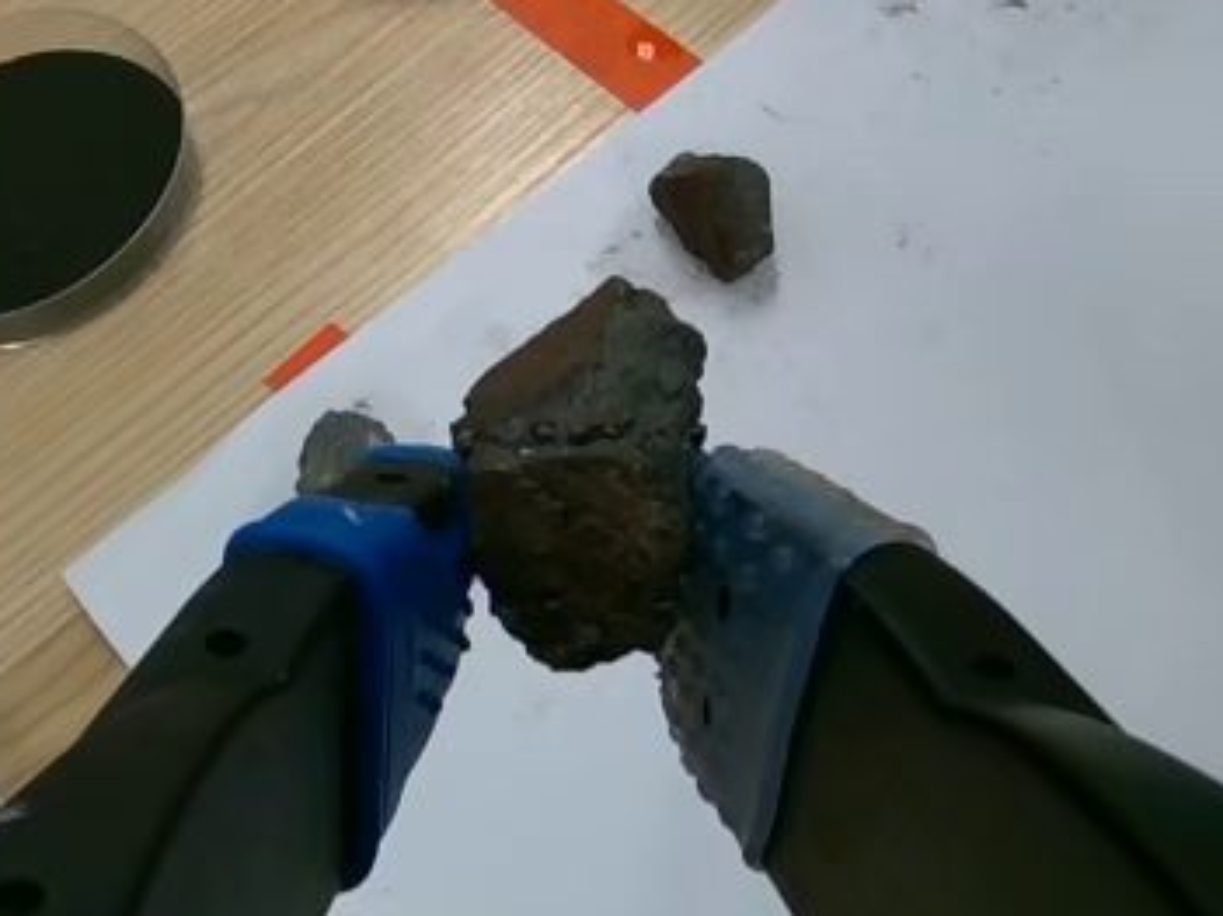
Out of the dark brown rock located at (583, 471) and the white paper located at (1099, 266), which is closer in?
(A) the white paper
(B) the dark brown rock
B
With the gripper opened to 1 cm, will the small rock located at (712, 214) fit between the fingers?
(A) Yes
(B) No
B
